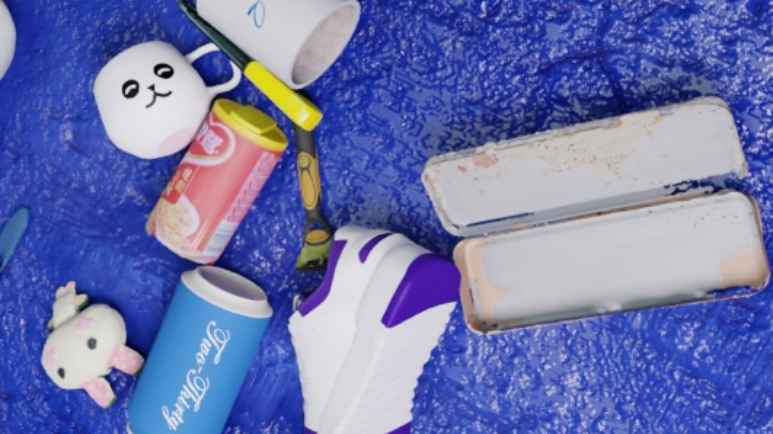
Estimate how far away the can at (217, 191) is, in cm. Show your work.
Edge pixels: (258, 108), (176, 255)
Real span ≈ 13.5 cm
Span in the image = √((258 − 176)² + (255 − 108)²) = 168 px
Focal length ≈ 1340 px
Distance from the camera = focal length × real span / span in the image = 1340 × 13.5 / 168 = 107.7 cm
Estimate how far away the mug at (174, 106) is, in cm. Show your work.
Edge pixels: (93, 81), (240, 80)
Real span ≈ 12.0 cm
Span in the image = √((240 − 93)² + (81 − 80)²) = 147 px
Distance from the camera = focal length × real span / span in the image = 1340 × 12.0 / 147 = 109.4 cm
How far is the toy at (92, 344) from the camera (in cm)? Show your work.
Edge pixels: (52, 305), (141, 367)
Real span ≈ 9.4 cm
Span in the image = √((141 − 52)² + (367 − 305)²) = 108 px
Distance from the camera = focal length × real span / span in the image = 1340 × 9.4 / 108 = 116.6 cm
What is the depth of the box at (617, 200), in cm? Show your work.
Edge pixels: (455, 265), (756, 202)
Real span ≈ 21.8 cm
Span in the image = √((756 − 455)² + (265 − 202)²) = 308 px
Distance from the camera = focal length × real span / span in the image = 1340 × 21.8 / 308 = 94.8 cm
